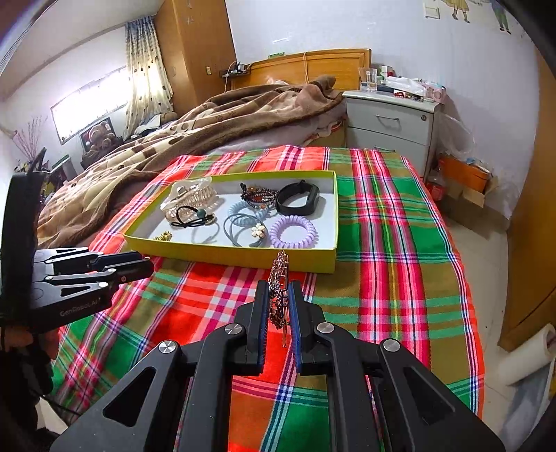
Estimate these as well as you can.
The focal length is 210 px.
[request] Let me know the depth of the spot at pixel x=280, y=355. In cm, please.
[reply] Its depth is about 15.0 cm.
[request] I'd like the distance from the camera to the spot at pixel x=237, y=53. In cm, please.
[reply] It's 160.2 cm away.
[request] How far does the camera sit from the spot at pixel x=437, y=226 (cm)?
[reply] Looks like 21.7 cm.
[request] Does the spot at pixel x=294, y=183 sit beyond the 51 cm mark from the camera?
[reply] no
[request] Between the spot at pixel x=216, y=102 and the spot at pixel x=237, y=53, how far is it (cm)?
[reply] About 96.8 cm apart.
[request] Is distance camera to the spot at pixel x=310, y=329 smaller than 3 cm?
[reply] no
